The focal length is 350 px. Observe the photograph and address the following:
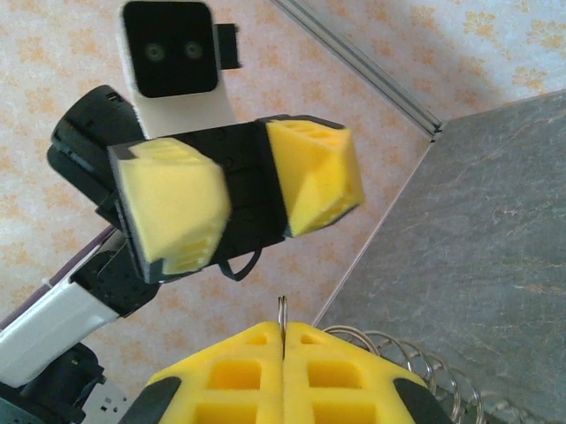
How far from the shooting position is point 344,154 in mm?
122

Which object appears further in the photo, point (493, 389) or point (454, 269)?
point (454, 269)

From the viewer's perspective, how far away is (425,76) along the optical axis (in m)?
0.714

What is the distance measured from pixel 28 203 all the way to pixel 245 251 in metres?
0.703

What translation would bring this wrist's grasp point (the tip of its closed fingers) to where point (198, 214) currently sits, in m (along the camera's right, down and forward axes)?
(-0.027, -0.034, 0.011)

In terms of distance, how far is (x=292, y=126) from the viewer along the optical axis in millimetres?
155

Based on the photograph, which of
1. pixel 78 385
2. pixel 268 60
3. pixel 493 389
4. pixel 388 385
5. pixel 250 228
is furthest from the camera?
pixel 268 60

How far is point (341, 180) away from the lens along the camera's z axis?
0.123m

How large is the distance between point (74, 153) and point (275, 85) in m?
0.600

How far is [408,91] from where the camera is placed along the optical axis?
800 millimetres

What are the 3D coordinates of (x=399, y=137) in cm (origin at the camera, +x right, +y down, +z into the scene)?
(27.6, -17.6, 84.4)

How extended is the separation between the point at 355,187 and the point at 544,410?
0.336 meters

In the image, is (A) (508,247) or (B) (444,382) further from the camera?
(A) (508,247)

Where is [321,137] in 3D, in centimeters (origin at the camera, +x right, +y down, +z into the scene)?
(1.4, -2.8, 13.6)

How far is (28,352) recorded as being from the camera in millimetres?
328

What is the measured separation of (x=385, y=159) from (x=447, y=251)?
0.362 metres

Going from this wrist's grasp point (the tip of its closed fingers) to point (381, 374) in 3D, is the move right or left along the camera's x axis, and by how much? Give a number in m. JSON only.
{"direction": "right", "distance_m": 0.018}

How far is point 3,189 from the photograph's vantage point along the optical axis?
67.2 cm

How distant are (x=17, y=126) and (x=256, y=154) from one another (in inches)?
28.03

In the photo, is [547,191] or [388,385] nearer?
[388,385]

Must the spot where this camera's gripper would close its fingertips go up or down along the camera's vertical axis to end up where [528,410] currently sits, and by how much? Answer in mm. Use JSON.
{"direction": "down", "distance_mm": 154}

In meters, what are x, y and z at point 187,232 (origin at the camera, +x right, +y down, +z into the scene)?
(-0.030, 0.007, 0.106)

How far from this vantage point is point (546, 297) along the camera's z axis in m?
0.367

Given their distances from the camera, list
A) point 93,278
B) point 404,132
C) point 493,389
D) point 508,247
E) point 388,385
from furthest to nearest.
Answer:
point 404,132, point 508,247, point 493,389, point 93,278, point 388,385

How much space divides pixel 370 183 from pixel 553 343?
21.37 inches

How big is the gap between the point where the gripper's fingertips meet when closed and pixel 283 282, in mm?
738

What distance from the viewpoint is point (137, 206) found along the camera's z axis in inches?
4.31
